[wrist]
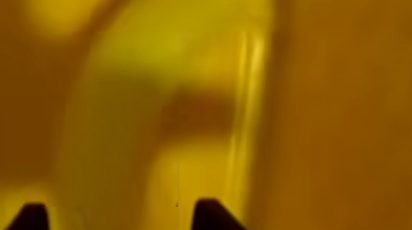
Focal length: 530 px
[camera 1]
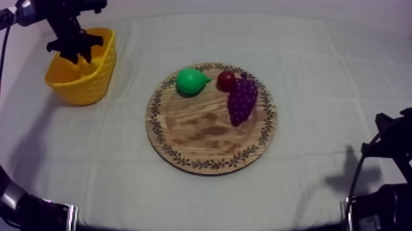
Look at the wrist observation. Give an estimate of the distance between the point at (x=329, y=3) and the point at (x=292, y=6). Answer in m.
0.017 m
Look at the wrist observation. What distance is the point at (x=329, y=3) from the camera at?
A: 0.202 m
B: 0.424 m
A: 0.202 m
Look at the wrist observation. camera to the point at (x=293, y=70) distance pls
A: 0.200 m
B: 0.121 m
A: 0.200 m
